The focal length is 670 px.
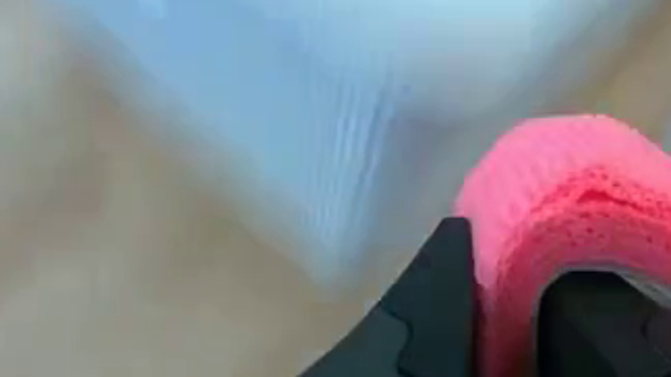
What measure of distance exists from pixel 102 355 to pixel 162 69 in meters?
0.142

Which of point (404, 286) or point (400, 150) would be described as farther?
point (400, 150)

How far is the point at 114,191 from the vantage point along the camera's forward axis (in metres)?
0.375

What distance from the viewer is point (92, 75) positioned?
403mm

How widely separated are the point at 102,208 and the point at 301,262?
106 millimetres

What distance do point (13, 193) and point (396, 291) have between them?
0.333 meters

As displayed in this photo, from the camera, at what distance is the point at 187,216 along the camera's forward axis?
1.227ft

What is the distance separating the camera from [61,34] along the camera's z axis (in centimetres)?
41.2

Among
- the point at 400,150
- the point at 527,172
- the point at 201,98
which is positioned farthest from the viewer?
the point at 201,98

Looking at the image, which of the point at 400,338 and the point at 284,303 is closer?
the point at 400,338

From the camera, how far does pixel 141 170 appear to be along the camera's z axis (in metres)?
0.381

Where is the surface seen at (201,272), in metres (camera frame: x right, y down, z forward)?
(-0.066, 0.042, 0.362)

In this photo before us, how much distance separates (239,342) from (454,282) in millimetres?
282

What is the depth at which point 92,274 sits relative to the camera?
0.354 m

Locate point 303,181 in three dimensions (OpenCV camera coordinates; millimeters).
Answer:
(-11, -3, 258)

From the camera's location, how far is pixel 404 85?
0.180 meters

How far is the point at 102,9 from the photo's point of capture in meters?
0.287

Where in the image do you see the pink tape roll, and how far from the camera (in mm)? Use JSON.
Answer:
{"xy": [504, 241], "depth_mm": 85}
